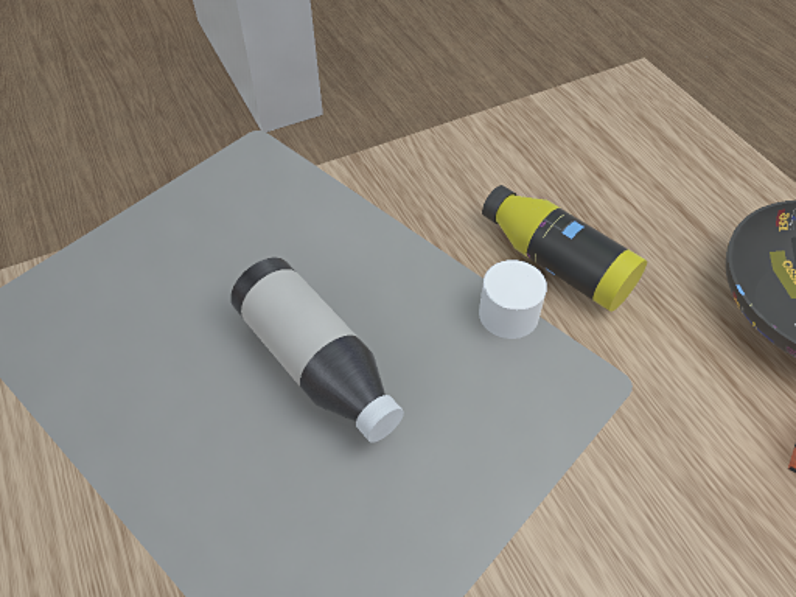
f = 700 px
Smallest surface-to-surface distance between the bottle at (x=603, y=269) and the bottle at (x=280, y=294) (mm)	156
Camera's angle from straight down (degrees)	37
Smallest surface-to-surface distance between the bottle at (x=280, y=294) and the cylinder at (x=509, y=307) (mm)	93
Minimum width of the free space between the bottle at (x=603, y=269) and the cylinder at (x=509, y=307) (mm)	22
